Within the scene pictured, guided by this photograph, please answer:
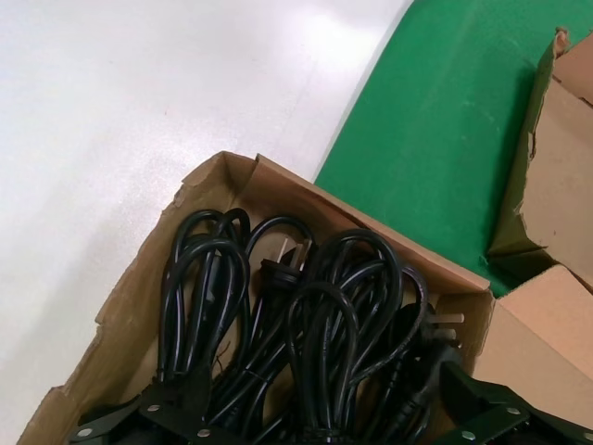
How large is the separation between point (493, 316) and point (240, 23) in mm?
298

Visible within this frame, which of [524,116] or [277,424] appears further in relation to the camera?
[524,116]

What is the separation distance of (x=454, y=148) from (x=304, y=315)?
0.743 feet

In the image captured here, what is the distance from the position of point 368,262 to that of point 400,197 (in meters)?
0.108

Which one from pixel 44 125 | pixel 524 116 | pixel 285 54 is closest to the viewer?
pixel 44 125

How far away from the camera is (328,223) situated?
242 millimetres

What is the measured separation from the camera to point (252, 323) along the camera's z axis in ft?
0.773

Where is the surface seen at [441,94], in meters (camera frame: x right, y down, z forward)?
(0.136, -0.124, 0.342)

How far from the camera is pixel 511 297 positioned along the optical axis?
0.246 metres

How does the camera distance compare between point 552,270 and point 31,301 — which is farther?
point 552,270

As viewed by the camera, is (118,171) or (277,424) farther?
(118,171)

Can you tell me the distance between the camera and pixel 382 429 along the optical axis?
0.220m

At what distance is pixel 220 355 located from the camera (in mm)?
226

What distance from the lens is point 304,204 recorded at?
0.770ft

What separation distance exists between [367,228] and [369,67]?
0.591 feet

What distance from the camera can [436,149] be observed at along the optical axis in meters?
0.326

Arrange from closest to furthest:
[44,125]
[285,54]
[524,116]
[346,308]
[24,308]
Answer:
[346,308] < [24,308] < [44,125] < [285,54] < [524,116]

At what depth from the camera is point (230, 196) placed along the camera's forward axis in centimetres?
25.6

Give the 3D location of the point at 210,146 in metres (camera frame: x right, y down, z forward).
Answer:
(-0.065, -0.058, 0.269)

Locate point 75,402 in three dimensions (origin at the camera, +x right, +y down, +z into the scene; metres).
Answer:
(-0.114, 0.091, 0.183)

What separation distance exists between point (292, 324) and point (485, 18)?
38.7cm

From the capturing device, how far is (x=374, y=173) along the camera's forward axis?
301 millimetres

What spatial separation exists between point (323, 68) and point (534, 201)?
0.236 m
